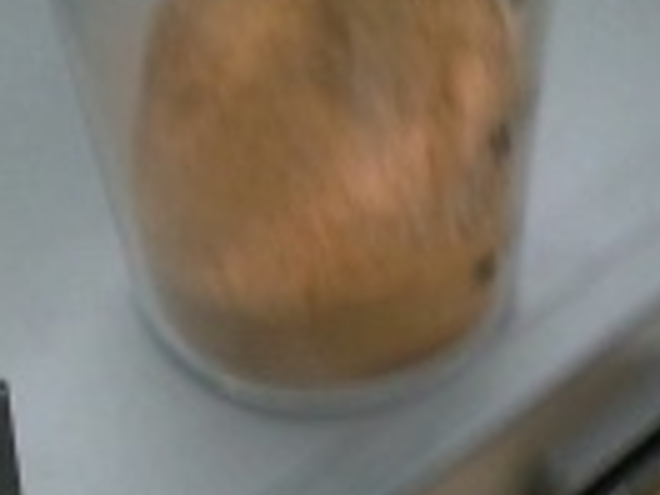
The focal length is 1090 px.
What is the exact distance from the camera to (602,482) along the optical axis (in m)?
0.130

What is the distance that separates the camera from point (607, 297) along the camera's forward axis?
0.124m

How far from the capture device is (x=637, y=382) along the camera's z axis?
13.4cm

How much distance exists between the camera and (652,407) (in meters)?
0.134
